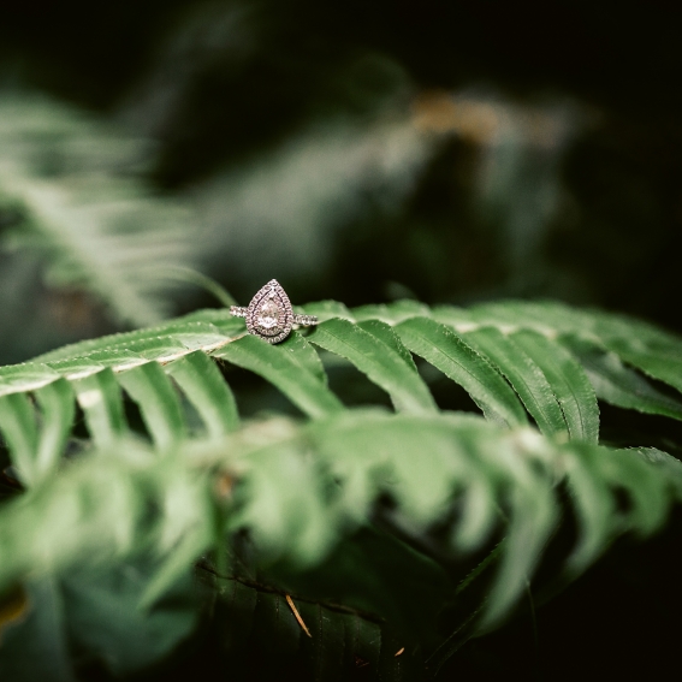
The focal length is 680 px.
**Question:** what depth is the silver ring setting at pixel <272, 314> at
Use cm. Answer in JSON.
**Answer:** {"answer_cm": 13.7}

